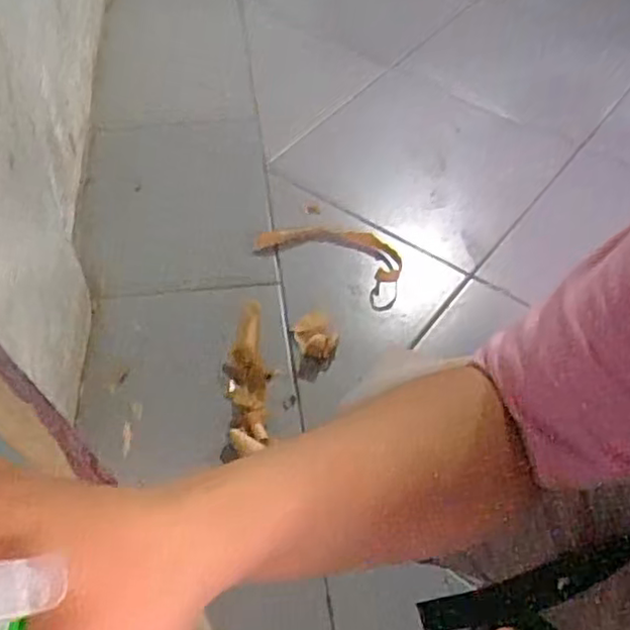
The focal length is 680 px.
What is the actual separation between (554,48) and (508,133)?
6.99 inches

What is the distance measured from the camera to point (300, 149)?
1.212 m

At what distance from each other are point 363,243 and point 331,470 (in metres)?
0.803

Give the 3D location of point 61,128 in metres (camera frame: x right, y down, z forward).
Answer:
(-0.405, -0.297, 1.087)

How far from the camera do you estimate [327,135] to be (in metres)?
1.205

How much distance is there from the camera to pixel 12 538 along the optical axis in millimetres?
186

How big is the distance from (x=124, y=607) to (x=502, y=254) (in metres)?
0.936

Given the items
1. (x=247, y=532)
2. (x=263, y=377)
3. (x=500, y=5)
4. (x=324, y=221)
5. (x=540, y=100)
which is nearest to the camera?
(x=247, y=532)

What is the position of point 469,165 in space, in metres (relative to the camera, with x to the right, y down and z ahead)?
(0.282, -0.272, 1.250)

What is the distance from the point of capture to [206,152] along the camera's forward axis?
1217 mm

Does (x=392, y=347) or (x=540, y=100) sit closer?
(x=392, y=347)

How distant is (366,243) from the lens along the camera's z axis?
104.3cm

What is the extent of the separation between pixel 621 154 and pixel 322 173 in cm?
52.6

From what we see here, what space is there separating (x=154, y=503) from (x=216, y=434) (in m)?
0.662

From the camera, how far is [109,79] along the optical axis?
1406 millimetres

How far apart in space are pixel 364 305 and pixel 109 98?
0.817 metres

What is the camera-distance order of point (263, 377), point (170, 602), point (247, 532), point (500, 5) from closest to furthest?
point (170, 602), point (247, 532), point (263, 377), point (500, 5)

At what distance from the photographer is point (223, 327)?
98.3 centimetres

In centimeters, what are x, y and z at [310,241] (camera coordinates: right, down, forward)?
(-0.7, -11.1, 103.9)

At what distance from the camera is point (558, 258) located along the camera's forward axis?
1.074 metres

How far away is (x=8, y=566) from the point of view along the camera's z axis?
0.171 m

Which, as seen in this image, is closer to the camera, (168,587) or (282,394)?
(168,587)

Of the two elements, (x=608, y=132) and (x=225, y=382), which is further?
(x=608, y=132)
